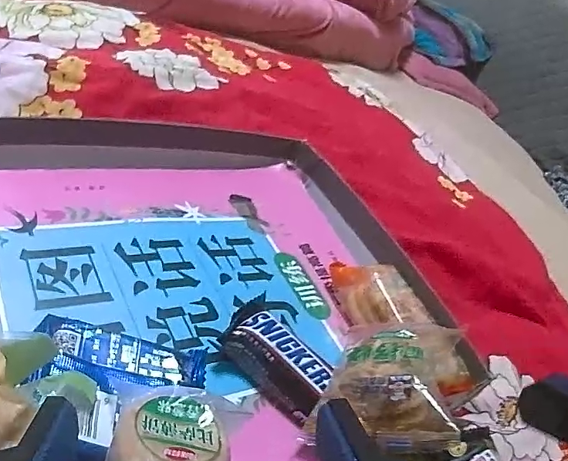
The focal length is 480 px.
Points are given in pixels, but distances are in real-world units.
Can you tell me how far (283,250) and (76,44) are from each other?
29.5 centimetres

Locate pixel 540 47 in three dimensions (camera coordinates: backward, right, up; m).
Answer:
(-1.422, 0.924, 0.656)

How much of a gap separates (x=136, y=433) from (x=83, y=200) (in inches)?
6.66

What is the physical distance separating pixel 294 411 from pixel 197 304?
7.1 centimetres

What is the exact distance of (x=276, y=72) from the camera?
55.3cm

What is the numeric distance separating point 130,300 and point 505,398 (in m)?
0.243

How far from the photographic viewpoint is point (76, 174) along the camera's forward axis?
264 mm

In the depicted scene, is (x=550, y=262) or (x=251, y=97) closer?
(x=251, y=97)

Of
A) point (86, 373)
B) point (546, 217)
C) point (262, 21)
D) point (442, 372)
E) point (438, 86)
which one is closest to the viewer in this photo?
point (86, 373)

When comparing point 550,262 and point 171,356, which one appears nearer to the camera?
point 171,356

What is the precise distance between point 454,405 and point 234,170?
0.215 m

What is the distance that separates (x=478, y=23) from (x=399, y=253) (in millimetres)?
1683

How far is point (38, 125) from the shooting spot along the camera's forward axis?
24.6 centimetres

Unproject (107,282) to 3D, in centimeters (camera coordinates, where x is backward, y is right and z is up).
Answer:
(-21.6, -8.4, -2.4)

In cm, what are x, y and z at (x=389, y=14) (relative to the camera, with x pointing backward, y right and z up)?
(-102.3, 26.2, 50.7)

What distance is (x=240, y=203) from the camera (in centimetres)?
31.8

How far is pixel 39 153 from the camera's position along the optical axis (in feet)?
0.826

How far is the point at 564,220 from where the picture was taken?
3.003 ft

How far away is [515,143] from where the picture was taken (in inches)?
52.90

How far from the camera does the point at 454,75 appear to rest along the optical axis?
1.474 meters

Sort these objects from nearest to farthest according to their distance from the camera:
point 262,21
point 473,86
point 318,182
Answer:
point 318,182
point 262,21
point 473,86

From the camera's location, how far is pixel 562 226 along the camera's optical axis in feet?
2.823

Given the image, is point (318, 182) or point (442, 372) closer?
point (442, 372)
